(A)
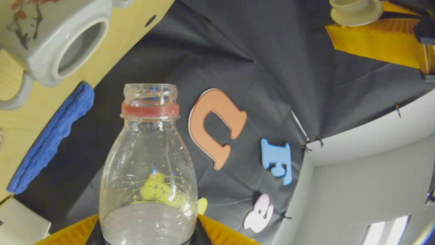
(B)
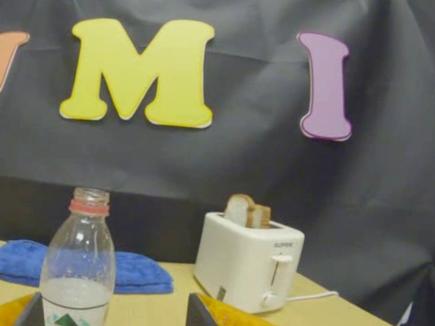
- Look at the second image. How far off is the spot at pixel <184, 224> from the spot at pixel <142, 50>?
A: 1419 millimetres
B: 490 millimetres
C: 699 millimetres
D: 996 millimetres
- B
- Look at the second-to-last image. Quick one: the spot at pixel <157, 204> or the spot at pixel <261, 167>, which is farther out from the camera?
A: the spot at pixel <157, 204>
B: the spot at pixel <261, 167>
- B
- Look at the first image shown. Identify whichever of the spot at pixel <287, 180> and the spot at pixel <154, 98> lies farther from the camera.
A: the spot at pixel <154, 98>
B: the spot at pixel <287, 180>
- B
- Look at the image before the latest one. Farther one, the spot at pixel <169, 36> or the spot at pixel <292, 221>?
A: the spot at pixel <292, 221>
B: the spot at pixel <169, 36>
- A
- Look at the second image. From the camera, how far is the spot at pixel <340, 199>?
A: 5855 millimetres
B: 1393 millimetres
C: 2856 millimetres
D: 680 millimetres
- D
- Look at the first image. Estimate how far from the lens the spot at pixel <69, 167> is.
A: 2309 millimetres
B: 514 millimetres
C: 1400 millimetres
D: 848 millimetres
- B
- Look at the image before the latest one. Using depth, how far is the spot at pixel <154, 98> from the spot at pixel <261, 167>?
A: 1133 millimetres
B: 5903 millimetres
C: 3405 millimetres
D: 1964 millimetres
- A
